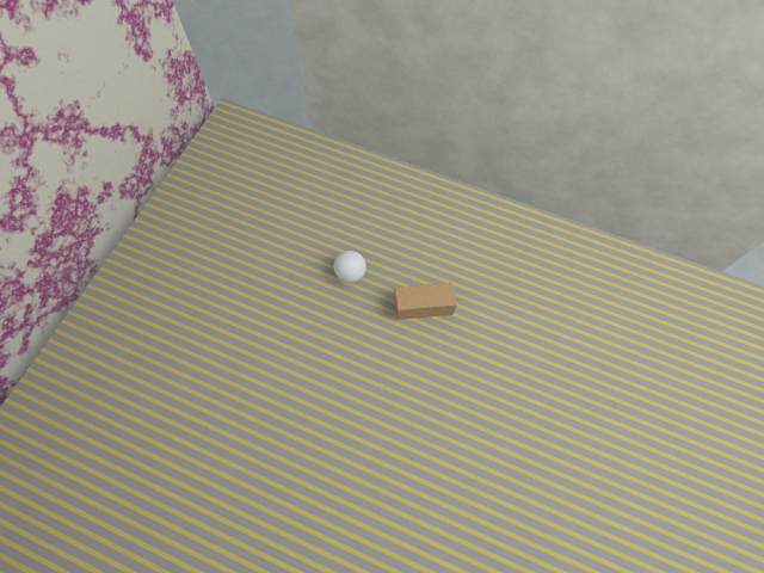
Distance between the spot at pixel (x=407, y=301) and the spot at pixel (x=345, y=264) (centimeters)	10.3
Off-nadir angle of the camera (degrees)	24
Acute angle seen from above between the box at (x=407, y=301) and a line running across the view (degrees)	6
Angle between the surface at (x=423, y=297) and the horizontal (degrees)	0
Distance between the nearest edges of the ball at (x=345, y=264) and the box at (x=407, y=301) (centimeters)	5.3
